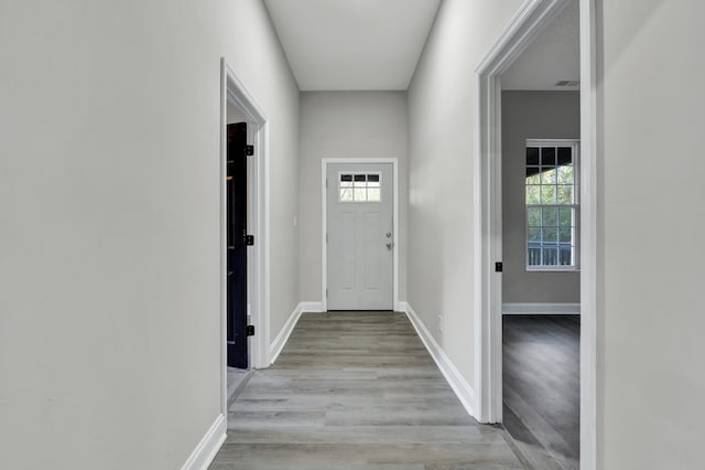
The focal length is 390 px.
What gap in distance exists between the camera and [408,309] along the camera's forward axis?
4.89 m

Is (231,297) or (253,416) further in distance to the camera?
(231,297)

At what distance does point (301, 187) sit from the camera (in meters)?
5.09

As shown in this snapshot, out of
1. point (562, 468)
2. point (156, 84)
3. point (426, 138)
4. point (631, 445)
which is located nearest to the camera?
point (631, 445)

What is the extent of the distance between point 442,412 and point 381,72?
365 centimetres

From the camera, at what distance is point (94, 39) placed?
3.48 feet

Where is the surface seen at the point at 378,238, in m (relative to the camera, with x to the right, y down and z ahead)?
(0.34, 0.05, 5.14)

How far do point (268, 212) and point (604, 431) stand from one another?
2.60 meters

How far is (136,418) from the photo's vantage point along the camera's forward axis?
4.14 feet

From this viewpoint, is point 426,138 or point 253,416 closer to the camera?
point 253,416

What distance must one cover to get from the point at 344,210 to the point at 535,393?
318cm

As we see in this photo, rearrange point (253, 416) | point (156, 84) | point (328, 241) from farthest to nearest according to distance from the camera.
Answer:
point (328, 241) > point (253, 416) > point (156, 84)

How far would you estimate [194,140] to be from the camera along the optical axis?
1737 millimetres

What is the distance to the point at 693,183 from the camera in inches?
34.2

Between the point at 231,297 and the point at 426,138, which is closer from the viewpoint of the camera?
the point at 231,297

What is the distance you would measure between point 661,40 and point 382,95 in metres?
4.40

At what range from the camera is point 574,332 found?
4.18m

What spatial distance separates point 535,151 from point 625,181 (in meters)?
4.53

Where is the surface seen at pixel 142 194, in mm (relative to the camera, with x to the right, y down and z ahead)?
(-698, -134, 1302)

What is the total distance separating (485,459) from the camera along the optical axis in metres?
1.86

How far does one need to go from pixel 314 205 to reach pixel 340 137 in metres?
0.96

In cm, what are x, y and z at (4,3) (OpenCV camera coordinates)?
(-71, -47, 80)

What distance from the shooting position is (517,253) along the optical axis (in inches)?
200
